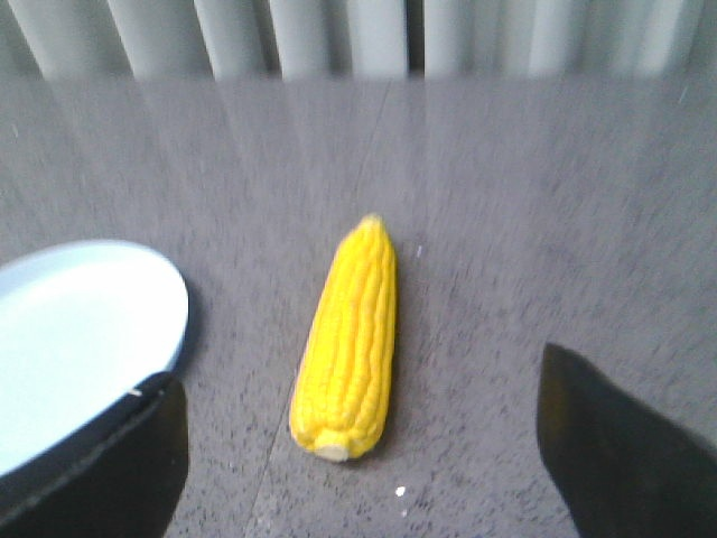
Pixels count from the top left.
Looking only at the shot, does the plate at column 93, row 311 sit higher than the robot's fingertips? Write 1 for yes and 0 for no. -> 1.
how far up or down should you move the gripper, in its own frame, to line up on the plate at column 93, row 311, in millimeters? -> The gripper should go 105 millimeters down.
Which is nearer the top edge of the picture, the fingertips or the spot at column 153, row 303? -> The spot at column 153, row 303 is nearer the top of the picture than the fingertips.
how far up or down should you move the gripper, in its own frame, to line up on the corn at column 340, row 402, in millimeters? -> It's 92 millimeters down.
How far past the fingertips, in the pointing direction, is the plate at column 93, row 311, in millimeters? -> 258 millimeters forward.
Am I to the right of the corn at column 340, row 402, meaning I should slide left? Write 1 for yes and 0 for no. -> 1
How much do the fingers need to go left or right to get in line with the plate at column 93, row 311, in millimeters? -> 192 millimeters left, approximately.
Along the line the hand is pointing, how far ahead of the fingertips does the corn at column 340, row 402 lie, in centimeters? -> Roughly 13.1 centimeters ahead of the tips.
